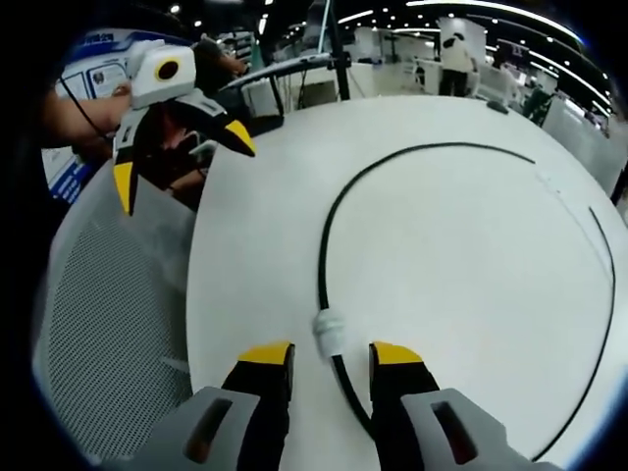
Q1. camera to point <388, 72> distance pls
[centimetres]
A1. 347.6 cm

Q2. camera to point <398, 171> distance pls
[centimetres]
A2. 24.5 cm

Q3. camera to point <317, 323> distance pls
[centimetres]
A3. 14.0 cm

Q4. camera to point <245, 225> distance pls
[centimetres]
A4. 22.5 cm

Q5. camera to point <308, 415> distance pls
[centimetres]
A5. 10.6 cm

Q6. camera to point <432, 90> distance pls
[centimetres]
A6. 266.7 cm

Q7. How far into the scene is point <377, 168>, counting from the camera, in centimetres?
A7. 25.4 cm

Q8. Measure point <377, 168> to point <388, 72>, straight line. [centimetres]
A8. 531.5 cm

